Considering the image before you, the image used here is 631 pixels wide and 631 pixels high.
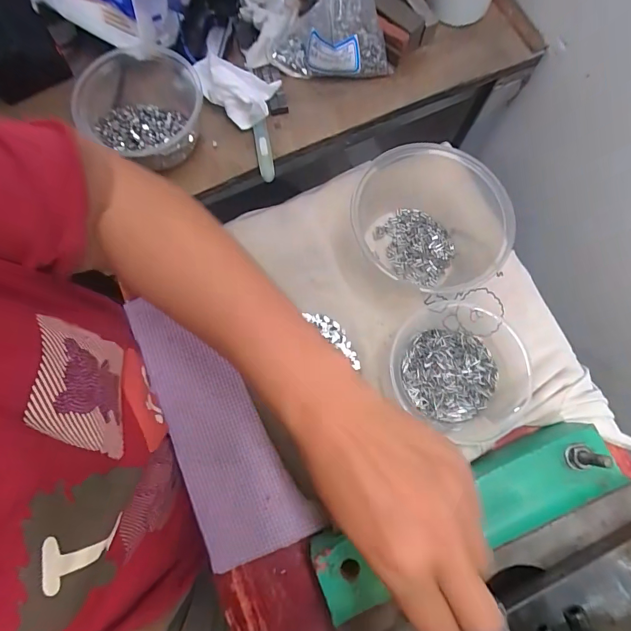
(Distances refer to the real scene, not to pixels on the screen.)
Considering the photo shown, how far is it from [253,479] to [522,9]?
0.553m

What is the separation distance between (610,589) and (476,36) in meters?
0.516

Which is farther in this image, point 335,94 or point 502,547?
point 335,94

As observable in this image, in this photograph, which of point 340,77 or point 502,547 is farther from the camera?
point 340,77

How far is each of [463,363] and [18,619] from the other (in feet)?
1.155

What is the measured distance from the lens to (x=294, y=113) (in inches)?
16.15

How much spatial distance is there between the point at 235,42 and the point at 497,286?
37.3 centimetres

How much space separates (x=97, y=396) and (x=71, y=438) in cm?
3.5

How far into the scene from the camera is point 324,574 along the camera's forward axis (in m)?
0.302

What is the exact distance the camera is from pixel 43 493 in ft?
0.697

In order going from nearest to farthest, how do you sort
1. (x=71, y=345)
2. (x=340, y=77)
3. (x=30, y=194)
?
(x=30, y=194), (x=71, y=345), (x=340, y=77)

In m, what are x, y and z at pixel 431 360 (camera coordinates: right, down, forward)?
(0.111, 0.043, 0.376)

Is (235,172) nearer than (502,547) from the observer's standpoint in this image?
No

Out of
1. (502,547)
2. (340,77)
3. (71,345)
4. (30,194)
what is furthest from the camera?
(340,77)

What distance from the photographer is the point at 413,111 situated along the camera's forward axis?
0.438 meters

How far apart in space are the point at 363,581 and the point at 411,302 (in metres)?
0.246

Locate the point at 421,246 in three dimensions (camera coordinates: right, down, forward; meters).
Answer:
(0.113, -0.074, 0.419)

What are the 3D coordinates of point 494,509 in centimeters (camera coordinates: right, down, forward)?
(14.1, 15.2, 31.0)

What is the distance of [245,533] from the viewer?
1.159 ft

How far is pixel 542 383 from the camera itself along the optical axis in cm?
37.9

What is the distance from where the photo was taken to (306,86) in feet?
1.386

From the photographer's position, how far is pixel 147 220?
0.235m

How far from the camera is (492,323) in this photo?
40.5cm
